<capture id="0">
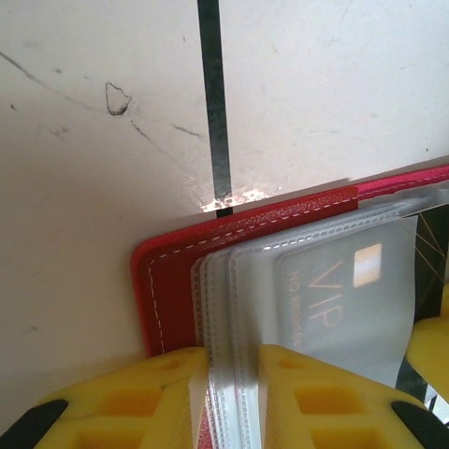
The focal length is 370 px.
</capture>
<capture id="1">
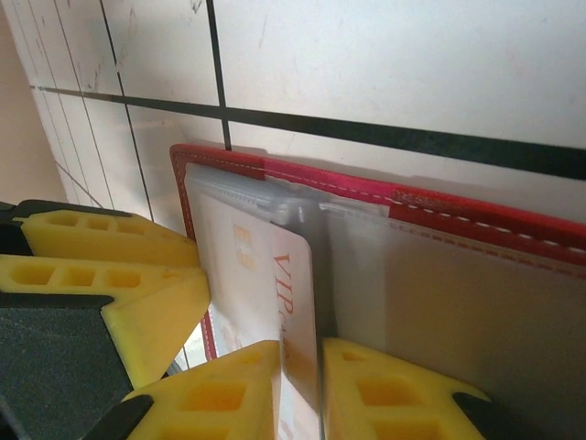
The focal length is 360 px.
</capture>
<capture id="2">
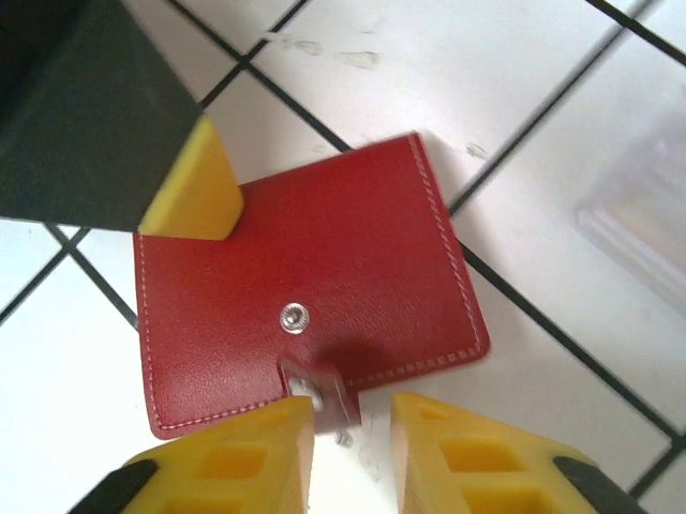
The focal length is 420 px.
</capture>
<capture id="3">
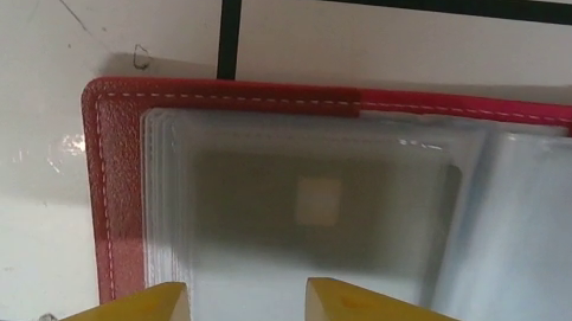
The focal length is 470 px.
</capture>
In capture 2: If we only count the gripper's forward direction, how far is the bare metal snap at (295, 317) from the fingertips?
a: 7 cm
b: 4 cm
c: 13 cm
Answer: b
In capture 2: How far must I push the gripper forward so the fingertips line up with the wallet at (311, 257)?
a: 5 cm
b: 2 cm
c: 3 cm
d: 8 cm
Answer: a
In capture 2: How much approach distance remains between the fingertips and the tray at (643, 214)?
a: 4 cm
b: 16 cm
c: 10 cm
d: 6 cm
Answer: d
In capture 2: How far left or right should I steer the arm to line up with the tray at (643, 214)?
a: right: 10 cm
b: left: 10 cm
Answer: a
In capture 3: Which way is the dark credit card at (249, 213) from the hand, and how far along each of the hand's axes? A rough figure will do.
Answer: Right: 0 cm, up: 1 cm and forward: 2 cm.
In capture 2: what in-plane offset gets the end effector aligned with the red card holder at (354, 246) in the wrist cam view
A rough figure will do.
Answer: Right: 0 cm and up: 2 cm.
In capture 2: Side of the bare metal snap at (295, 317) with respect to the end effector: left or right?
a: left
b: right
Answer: a
